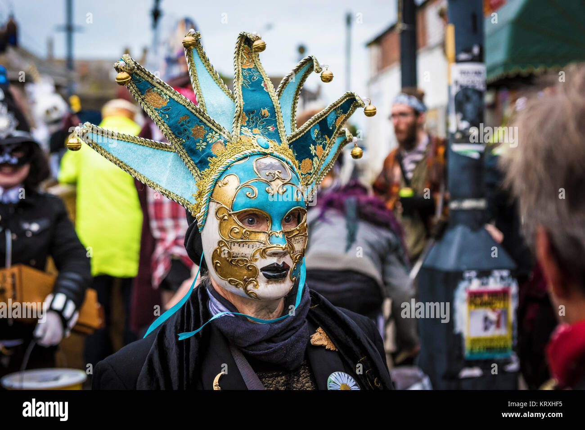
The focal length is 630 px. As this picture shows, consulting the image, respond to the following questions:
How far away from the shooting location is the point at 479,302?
4.72 meters

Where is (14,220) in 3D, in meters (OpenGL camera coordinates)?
(-1.78, -0.03, -4.02)

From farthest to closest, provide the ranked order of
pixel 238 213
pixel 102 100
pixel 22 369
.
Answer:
pixel 102 100 > pixel 22 369 > pixel 238 213

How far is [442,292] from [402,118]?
2.15 m

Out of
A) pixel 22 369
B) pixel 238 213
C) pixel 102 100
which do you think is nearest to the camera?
pixel 238 213

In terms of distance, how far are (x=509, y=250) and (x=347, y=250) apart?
237 centimetres

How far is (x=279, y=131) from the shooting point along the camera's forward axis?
8.07 feet

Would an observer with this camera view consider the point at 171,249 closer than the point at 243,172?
No

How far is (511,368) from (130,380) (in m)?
3.39

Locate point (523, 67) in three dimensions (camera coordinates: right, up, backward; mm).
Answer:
(3599, 2307, -9812)

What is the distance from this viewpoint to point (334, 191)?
4336 millimetres

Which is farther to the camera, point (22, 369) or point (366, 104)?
point (22, 369)

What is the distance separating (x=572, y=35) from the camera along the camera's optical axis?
957cm

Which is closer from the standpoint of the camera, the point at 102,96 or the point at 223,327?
the point at 223,327

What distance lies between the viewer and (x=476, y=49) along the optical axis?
15.7ft

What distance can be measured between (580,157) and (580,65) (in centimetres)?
43

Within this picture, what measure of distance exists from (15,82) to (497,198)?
734 centimetres

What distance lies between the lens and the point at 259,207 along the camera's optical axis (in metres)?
2.26

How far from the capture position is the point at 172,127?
2387 mm

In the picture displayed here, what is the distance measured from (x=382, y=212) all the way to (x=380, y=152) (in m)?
23.5

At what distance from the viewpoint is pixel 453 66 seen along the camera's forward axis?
15.7 ft

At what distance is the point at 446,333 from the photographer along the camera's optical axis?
4.74 meters

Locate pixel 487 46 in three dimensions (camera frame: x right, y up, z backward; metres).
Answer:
(3.41, 2.95, -10.98)
